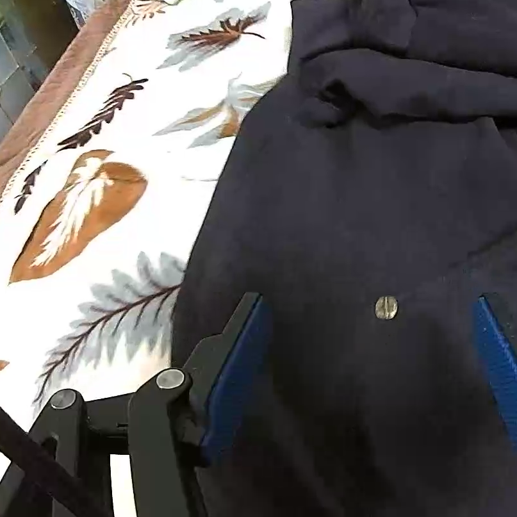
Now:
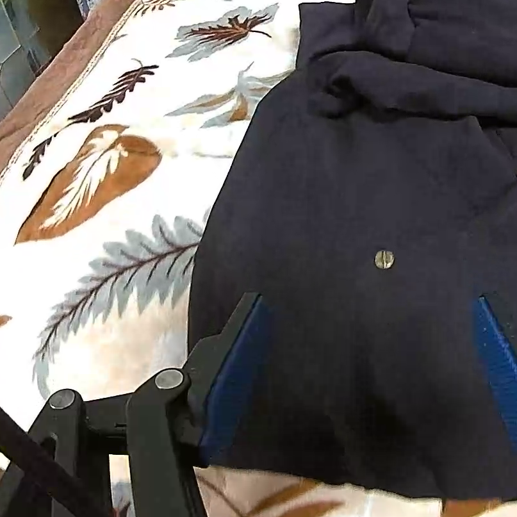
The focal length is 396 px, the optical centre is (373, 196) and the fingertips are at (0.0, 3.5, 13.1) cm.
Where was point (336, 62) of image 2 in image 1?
[329, 64]
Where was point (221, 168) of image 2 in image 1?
[207, 193]
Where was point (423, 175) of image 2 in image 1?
[431, 189]
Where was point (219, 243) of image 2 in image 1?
[204, 282]
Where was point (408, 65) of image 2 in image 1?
[410, 61]
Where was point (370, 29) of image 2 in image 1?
[365, 22]
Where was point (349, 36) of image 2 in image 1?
[345, 31]
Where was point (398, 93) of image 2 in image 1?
[399, 95]
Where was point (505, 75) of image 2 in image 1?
out of view
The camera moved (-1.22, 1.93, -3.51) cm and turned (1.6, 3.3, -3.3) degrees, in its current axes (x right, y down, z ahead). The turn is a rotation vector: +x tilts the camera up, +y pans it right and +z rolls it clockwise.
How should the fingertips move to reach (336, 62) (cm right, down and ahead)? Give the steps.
Same point in image 1: (329, 64)
Lens distortion: small
With the camera's turn undone = (329, 64) rotated by (-1.6, -3.3, 3.3) degrees = (314, 72)
Shift in x = 314 − 336 = -22 px
Pixels from centre = 314 − 373 = -59 px
Depth = (focal length × move right − pixels from centre × move ahead) ÷ shift = (396 × (-1.22) − (-59) × (-3.51)) ÷ (-22) = (-483.12 − 207.09) ÷ (-22) = -690.21 ÷ (-22) = 31.4 cm
Right of the camera ≈ -3.1 cm
Down from the camera ≈ -11.2 cm
From the fingertips = (right, down, depth) − fingertips = (-3.1, -11.2, 31.4) − (0.0, 3.5, 13.1) = (-3.1, -14.7, 18.3) cm
Between the fingers? no
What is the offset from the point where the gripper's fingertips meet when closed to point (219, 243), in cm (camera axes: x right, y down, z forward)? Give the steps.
Same point in image 1: (204, 282)
Lens distortion: too large to triangulate
Depth by eye ≈ 20.5 cm
Right of the camera ≈ -8.5 cm
Down from the camera ≈ 2.6 cm
From the fingertips = (right, down, depth) − fingertips = (-8.5, 2.6, 20.5) − (0.0, 3.5, 13.1) = (-8.5, -0.9, 7.4) cm
Between the fingers? no
